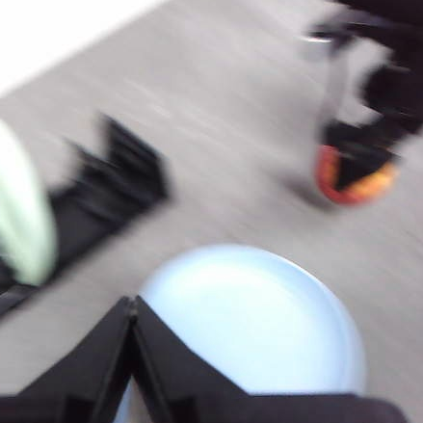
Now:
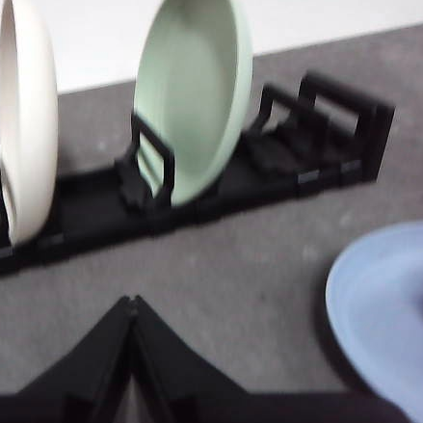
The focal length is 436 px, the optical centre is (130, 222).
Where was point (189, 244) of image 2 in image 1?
[46, 307]
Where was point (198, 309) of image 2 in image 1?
hidden
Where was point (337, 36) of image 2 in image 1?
[150, 8]
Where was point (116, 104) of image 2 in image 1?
out of view
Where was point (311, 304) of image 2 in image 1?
hidden
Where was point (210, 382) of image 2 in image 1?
on the gripper
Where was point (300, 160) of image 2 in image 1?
[117, 202]
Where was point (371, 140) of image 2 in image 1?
[160, 181]
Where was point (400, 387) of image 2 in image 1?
hidden
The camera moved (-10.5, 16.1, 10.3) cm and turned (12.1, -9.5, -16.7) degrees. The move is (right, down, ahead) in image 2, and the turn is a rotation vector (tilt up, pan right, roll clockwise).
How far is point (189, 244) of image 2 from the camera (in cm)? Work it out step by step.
Same point in image 1: (46, 307)
Lens distortion: small
With the camera's turn undone = (46, 307) rotated by (-12.1, 9.5, 16.7) degrees = (81, 385)
Shift in y = 385 - 244 = 141 px
Pixels from centre = 385 - 222 = 163 px
Depth = (focal length × move down - pixels from centre × move ahead) / shift = (436 × 16.1 - 163 × 10.3) / 141 = (7019.6 - 1678.9) / 141 = 5340.7 / 141 = 37.9 cm
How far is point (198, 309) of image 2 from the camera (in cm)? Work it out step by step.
Same point in image 1: hidden, so can't triangulate
Depth by eye ≈ 31.9 cm
